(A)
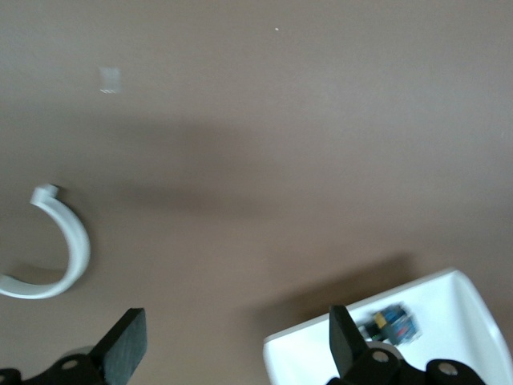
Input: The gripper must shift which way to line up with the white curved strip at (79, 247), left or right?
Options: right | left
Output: left
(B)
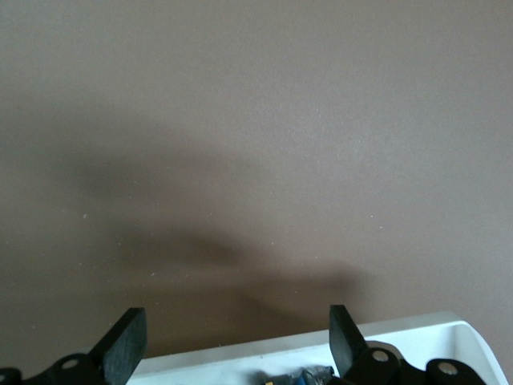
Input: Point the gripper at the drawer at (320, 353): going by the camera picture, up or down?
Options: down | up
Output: down
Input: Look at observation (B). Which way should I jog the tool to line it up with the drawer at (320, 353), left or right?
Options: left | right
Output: right
